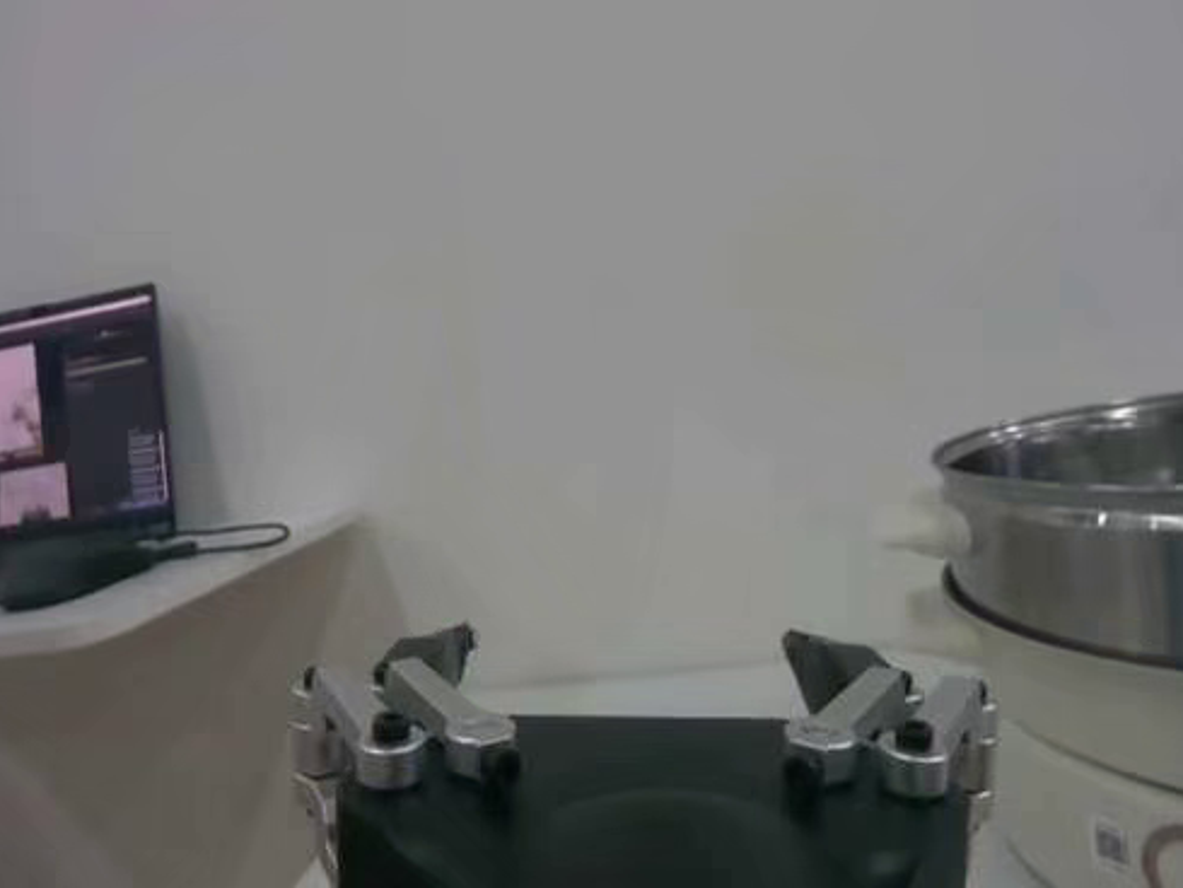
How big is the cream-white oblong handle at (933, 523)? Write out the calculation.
Physical span ≈ 4.8 cm
Edges: (880, 511), (970, 532)
Apparent span = √((970 − 880)² + (532 − 511)²) = 92 px
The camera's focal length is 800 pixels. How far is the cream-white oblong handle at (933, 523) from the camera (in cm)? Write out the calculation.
Distance = focal length × physical span ÷ apparent span = 800 × 4.8 ÷ 92 = 41.7 cm
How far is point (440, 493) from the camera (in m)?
0.811
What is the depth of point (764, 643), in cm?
75.9
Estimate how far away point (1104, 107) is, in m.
0.655
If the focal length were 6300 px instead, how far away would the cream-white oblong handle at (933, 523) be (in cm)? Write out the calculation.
Distance = focal length × physical span ÷ apparent span = 6300 × 4.8 ÷ 92 = 328.7 cm
